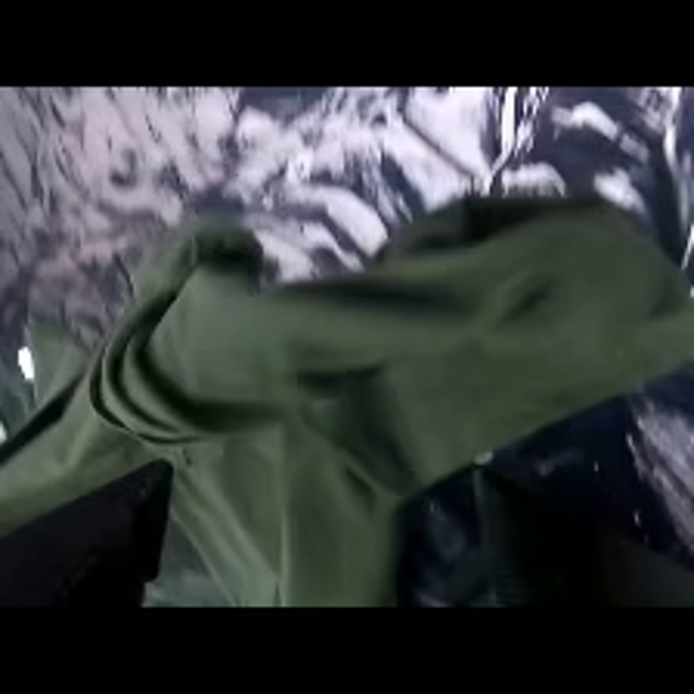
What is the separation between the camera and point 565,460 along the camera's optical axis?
287mm

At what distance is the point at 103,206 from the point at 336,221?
0.202 m

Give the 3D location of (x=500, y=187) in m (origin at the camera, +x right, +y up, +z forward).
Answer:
(0.073, 0.073, 0.264)

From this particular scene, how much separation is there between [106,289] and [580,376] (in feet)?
1.166

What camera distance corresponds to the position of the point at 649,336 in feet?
0.748

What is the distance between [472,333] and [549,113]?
0.079 meters

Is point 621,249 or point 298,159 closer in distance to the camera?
point 621,249

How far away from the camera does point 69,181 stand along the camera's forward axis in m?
0.480

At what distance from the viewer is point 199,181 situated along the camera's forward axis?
389 mm

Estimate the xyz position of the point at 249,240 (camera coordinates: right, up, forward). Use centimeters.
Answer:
(-2.8, 7.7, 37.8)

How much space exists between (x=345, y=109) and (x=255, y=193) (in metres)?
0.074

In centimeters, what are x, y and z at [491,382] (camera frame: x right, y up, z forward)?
(6.7, 0.1, 25.2)

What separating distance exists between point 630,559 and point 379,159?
0.230 m

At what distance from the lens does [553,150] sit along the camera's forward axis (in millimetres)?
246

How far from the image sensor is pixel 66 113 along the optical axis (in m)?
0.453

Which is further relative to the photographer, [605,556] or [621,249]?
[621,249]

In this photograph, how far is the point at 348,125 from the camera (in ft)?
1.001

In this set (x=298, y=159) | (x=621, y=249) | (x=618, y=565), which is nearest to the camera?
(x=618, y=565)

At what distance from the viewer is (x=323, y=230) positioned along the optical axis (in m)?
0.337

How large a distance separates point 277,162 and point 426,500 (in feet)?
0.583

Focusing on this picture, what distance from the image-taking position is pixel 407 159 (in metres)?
0.289

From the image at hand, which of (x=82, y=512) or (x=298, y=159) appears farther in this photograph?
(x=298, y=159)

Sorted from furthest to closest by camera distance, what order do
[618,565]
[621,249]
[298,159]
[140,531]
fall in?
[298,159], [621,249], [140,531], [618,565]
